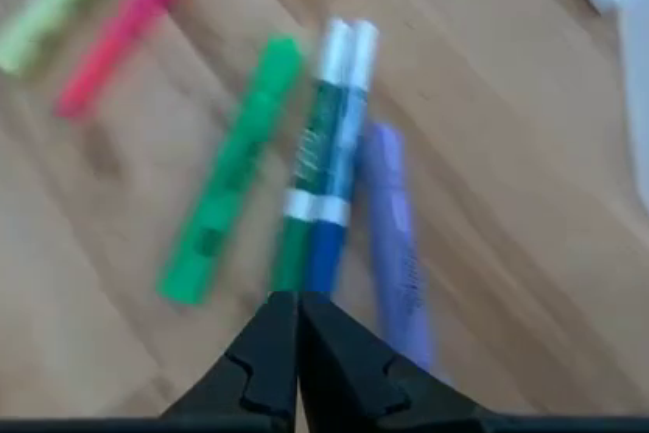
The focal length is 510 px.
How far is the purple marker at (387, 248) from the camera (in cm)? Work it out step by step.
Real span ~ 1.6 cm
Opposite edges: (372, 251), (415, 245)
Span in pixels = sqrt((415 - 372)**2 + (251 - 245)**2) = 43 px
Depth = focal length * real span / span in pixels = 510 * 1.6 / 43 = 19.0 cm
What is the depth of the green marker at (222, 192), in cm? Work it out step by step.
Real span ~ 11.9 cm
Opposite edges: (176, 301), (289, 38)
Span in pixels = sqrt((289 - 176)**2 + (301 - 38)**2) = 286 px
Depth = focal length * real span / span in pixels = 510 * 11.9 / 286 = 21.2 cm
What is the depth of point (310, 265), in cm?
19.6
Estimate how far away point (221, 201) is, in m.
0.203
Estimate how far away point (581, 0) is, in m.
0.204
